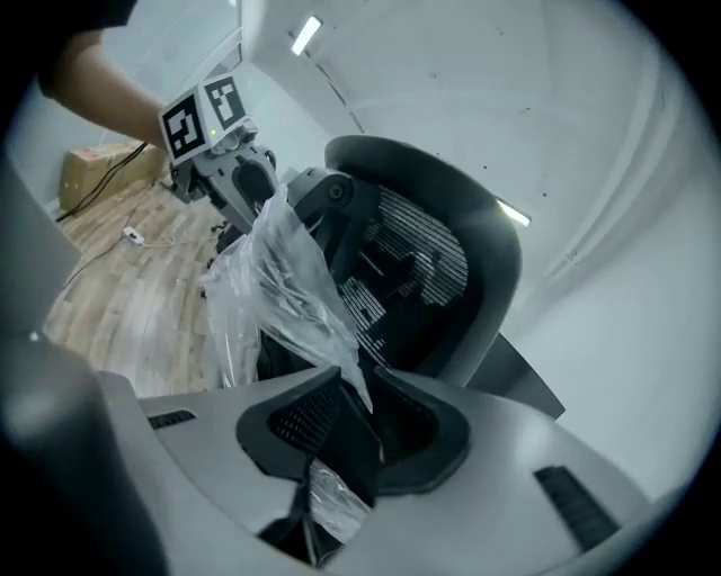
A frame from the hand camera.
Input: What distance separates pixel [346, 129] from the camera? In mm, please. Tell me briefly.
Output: From the lens, pixel [346, 129] is about 3517 mm away.
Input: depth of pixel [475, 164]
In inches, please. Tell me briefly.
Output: The z-distance from the camera to pixel [475, 164] is 90.8 in.
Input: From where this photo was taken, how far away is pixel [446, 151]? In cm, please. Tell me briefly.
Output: The estimated depth of pixel [446, 151] from the camera is 258.5 cm.
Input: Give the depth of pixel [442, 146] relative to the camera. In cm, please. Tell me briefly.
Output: Pixel [442, 146] appears at a camera distance of 255.9 cm.
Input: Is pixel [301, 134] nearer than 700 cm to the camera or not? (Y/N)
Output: Y
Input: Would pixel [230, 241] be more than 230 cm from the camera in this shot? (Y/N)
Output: N
